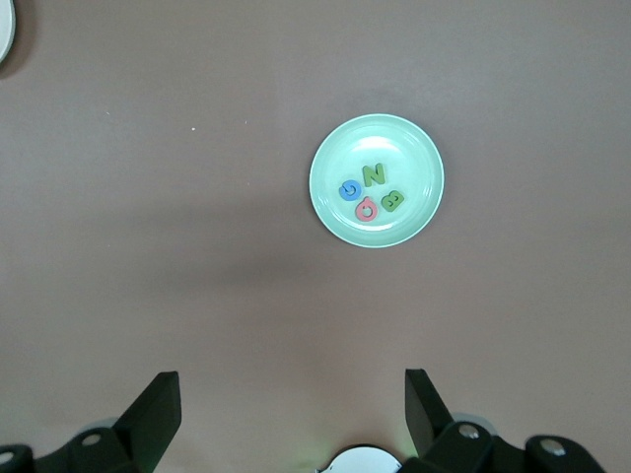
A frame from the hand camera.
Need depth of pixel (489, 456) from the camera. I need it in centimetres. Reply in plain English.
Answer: In camera coordinates, pixel (489, 456) has a depth of 10 cm.
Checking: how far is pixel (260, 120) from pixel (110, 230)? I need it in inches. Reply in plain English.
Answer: A string stretched from pixel (260, 120) to pixel (110, 230) would measure 12 in.
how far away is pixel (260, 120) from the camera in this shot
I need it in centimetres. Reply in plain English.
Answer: From the lens, pixel (260, 120) is about 57 cm away.
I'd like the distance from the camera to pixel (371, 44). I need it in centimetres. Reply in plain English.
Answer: The distance from the camera to pixel (371, 44) is 54 cm.
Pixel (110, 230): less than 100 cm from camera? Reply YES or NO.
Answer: YES
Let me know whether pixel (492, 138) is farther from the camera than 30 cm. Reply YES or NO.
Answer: YES
